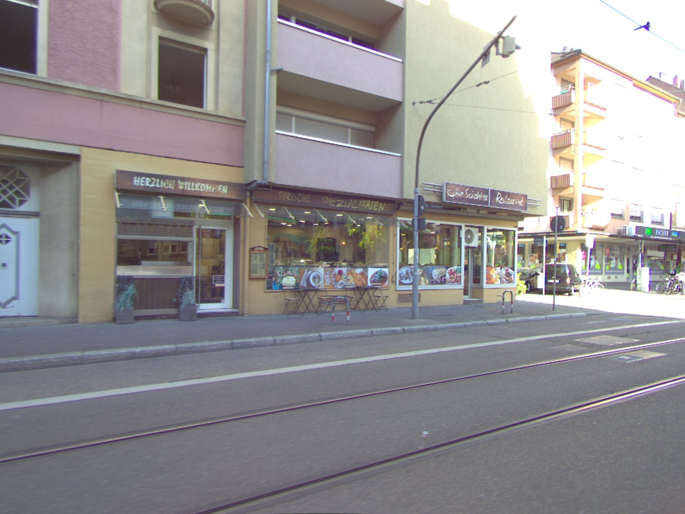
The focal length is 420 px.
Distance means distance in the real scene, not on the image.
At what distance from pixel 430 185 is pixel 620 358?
7.82 metres

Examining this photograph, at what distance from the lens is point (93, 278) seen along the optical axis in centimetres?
909

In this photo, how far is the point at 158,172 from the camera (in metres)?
9.67

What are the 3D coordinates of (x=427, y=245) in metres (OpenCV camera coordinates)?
(9.55, -1.25, 48.03)

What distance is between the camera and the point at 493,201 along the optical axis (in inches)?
587

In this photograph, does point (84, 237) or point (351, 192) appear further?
point (351, 192)

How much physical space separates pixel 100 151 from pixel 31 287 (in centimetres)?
330

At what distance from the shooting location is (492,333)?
30.7 feet

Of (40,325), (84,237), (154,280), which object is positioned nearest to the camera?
(40,325)

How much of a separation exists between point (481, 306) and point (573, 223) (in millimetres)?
20143

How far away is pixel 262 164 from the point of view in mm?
10327

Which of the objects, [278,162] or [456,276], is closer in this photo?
[278,162]

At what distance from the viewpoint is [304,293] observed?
1198 cm

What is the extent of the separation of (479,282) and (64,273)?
1339 centimetres

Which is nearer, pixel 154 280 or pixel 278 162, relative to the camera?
pixel 154 280

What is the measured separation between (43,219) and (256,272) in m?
4.91

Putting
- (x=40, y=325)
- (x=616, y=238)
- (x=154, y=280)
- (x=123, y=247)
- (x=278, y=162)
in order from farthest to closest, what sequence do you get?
(x=616, y=238) > (x=123, y=247) > (x=278, y=162) > (x=154, y=280) > (x=40, y=325)

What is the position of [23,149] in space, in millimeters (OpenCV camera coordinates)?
(-6672, -2151, 8535)

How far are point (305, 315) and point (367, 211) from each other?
387cm

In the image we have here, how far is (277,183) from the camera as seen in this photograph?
1122cm

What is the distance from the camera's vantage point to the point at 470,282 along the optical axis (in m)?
16.5

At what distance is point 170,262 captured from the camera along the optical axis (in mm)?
10027

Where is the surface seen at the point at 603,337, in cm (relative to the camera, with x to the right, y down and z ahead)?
(529, 158, 880)
